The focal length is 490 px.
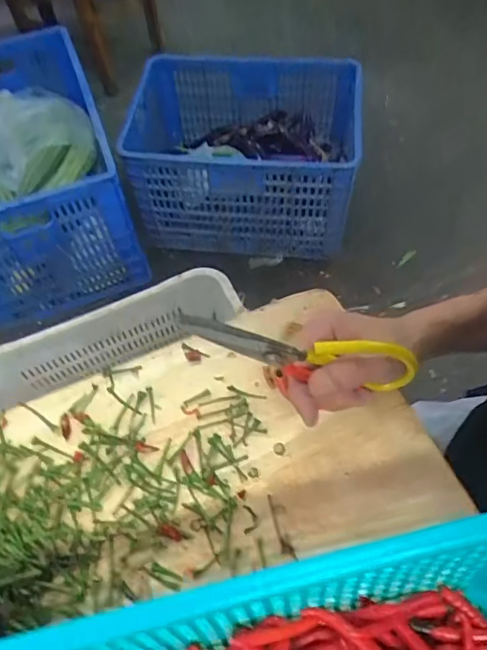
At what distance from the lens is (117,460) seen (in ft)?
1.350

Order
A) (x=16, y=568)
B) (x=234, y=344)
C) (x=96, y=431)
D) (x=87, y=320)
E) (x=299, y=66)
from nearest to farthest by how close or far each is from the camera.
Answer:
(x=234, y=344)
(x=16, y=568)
(x=96, y=431)
(x=87, y=320)
(x=299, y=66)

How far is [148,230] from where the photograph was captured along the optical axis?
142.2 cm

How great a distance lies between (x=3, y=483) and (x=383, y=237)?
4.679ft

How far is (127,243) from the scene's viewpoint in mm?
1338

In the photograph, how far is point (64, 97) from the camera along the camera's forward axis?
138.9 centimetres

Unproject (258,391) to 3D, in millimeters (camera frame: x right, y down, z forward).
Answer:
(13, 60, 439)

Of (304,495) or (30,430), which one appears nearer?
(304,495)

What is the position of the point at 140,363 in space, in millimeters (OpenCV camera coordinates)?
(-96, 36, 458)

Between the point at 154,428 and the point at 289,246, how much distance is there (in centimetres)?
103.1

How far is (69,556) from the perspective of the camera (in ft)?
1.222

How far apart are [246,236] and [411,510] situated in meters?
1.096

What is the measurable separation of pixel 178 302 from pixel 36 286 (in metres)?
0.444

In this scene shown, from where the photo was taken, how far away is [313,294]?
0.477 m

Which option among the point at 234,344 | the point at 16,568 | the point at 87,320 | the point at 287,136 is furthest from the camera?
the point at 287,136

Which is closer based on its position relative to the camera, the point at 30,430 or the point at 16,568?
the point at 16,568

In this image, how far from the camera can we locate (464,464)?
49.6 cm

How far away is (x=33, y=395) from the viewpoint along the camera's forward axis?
1.123 meters

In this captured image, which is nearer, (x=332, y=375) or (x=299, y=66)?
(x=332, y=375)

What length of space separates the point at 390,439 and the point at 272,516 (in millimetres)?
116

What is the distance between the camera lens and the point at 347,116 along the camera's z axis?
136.9 centimetres

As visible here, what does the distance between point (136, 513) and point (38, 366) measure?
2.554 ft

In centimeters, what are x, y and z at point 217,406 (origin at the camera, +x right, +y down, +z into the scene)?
(-2.3, 7.2, 43.4)
